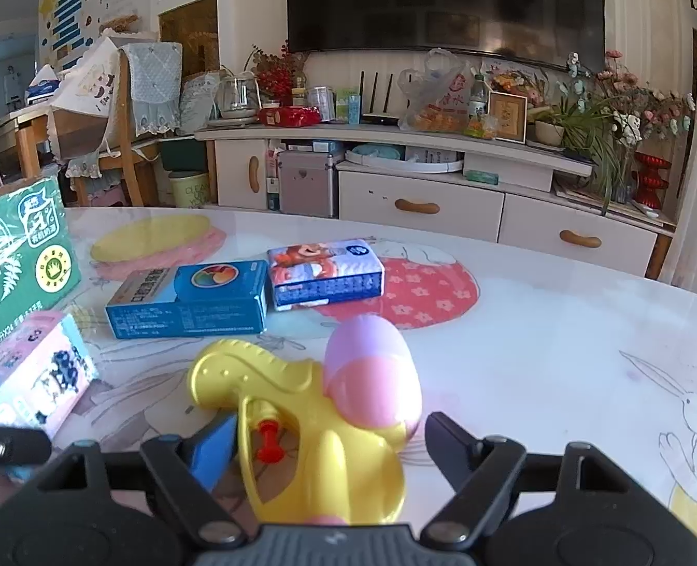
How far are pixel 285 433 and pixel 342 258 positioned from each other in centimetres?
14.4

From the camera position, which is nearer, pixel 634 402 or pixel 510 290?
pixel 634 402

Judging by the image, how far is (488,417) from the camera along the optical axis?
0.16 m

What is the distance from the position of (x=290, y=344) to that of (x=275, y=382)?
0.09 metres

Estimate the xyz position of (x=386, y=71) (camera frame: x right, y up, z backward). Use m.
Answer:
(0.142, 0.784, -1.264)

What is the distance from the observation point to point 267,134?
47.32 inches

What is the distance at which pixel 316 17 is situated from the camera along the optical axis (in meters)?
1.21

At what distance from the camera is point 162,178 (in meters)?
1.62

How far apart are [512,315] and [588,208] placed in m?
1.00

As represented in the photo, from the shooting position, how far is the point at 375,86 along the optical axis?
1302 millimetres

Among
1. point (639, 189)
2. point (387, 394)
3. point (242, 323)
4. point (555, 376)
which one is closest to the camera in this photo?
point (387, 394)

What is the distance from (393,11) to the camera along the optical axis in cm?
112.2

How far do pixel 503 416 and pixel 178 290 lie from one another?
7.55 inches

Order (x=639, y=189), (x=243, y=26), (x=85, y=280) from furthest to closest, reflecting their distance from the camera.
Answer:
(x=243, y=26) → (x=639, y=189) → (x=85, y=280)

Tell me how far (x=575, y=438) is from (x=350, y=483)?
0.387ft

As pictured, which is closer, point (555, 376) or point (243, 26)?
point (555, 376)

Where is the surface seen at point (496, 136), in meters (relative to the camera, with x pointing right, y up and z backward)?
(0.461, 0.470, -1.089)

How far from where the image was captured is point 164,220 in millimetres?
399

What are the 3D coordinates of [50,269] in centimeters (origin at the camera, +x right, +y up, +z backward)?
(-23.6, 1.9, -23.9)

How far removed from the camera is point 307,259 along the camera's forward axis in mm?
245

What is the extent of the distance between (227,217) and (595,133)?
116.1 centimetres

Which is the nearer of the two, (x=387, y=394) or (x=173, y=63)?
(x=387, y=394)

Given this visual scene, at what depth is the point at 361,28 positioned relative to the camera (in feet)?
3.90
